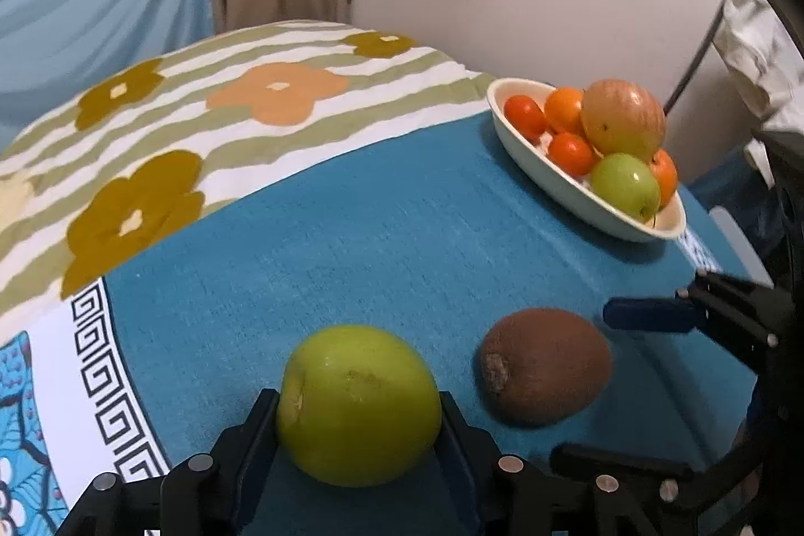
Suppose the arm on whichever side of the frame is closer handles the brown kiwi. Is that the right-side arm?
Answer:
yes
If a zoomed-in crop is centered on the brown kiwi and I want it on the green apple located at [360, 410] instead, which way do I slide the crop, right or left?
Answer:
left
